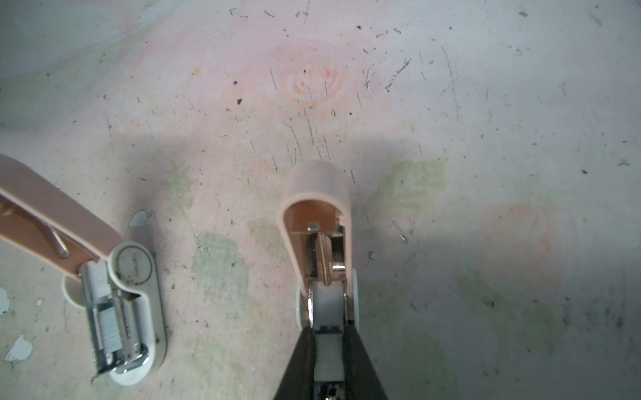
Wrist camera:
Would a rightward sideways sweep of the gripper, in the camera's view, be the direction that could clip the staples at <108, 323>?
no
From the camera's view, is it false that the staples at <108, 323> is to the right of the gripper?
yes
